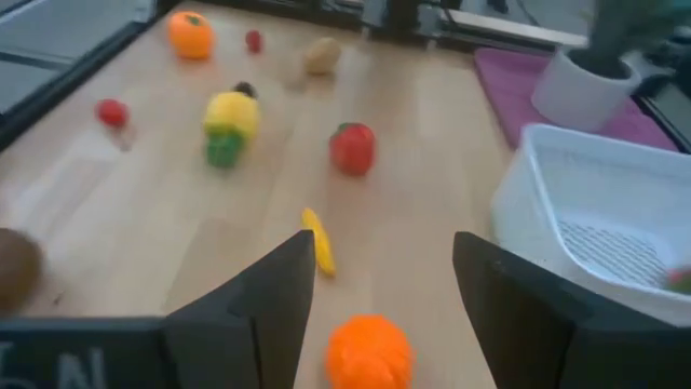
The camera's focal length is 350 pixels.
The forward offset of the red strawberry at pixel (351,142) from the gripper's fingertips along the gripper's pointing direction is 22.6 cm.
